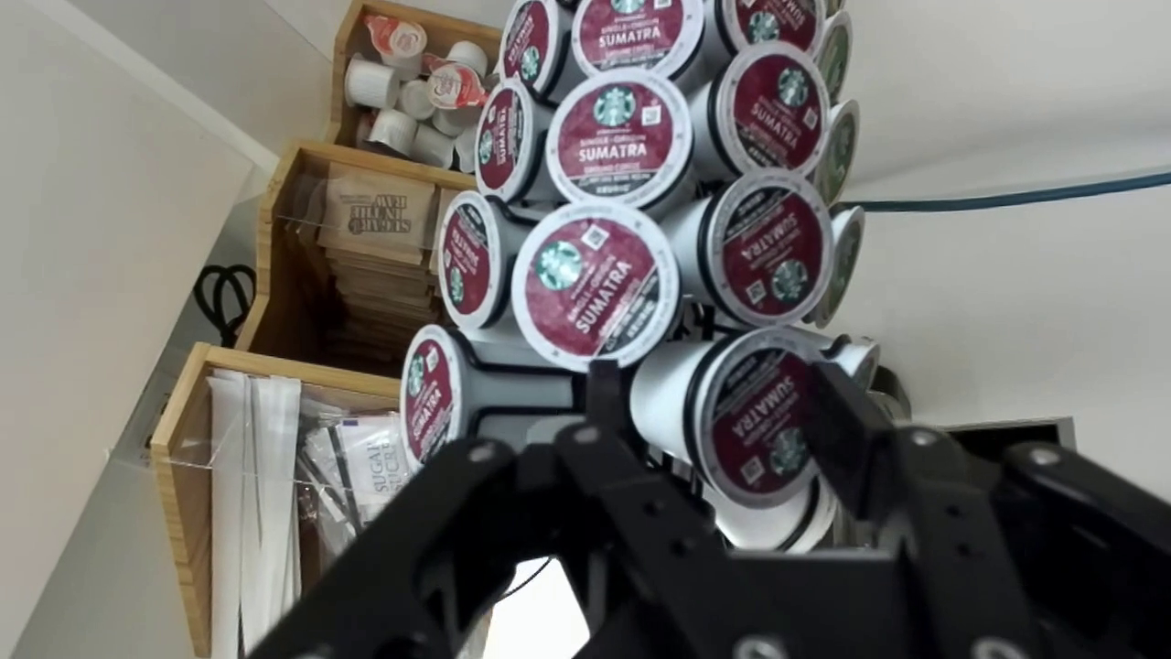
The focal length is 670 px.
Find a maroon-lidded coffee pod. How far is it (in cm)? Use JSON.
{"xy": [721, 405], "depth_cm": 17.4}
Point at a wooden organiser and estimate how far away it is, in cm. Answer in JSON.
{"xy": [449, 30], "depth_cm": 46.7}
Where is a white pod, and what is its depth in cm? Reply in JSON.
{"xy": [596, 275], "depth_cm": 17.7}
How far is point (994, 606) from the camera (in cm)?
7.6
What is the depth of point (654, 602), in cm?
8.0
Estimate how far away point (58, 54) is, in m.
0.377
